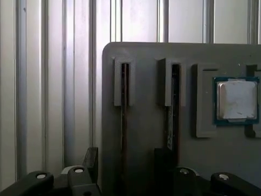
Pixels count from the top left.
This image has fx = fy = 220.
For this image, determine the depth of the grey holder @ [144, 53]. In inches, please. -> 6.7 in
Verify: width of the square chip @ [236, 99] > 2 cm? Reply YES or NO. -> YES
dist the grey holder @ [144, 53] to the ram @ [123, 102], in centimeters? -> 4.5 cm
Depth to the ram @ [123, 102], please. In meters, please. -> 0.154 m
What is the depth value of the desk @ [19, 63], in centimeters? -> 17.7 cm
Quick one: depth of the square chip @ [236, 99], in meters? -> 0.163 m
